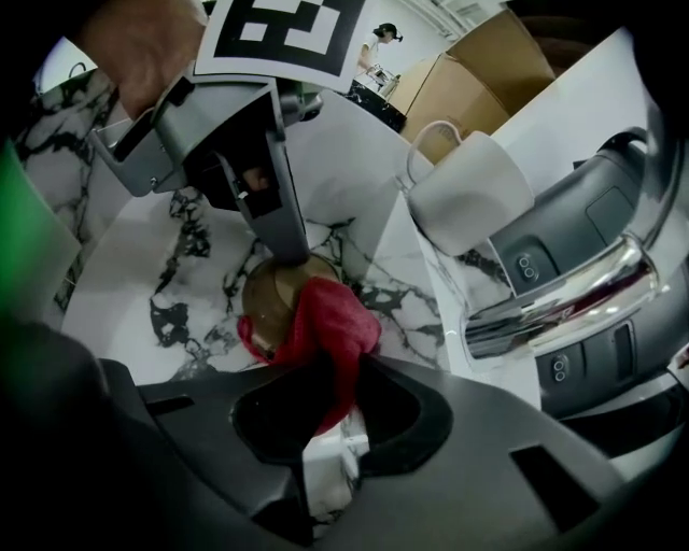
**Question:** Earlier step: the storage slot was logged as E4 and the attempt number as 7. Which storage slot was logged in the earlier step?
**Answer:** The storage slot was logged as E4.

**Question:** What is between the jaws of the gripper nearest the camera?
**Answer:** A red cloth

**Question:** hey which is further back, the surface at <254, 215> or the red cloth at <324, 329>
**Answer:** the red cloth at <324, 329>

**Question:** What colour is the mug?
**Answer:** The mug is white.

**Question:** distance the red cloth at <324, 329> and the surface at <459, 309>
**Answer:** 0.107 metres

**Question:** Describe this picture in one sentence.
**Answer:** A wrist-mounted camera looks past dark gripper jaws at a red cloth and a round brownish object on a marbled surface, with a mug, a grey and chrome device, cardboard and another gripper around them.

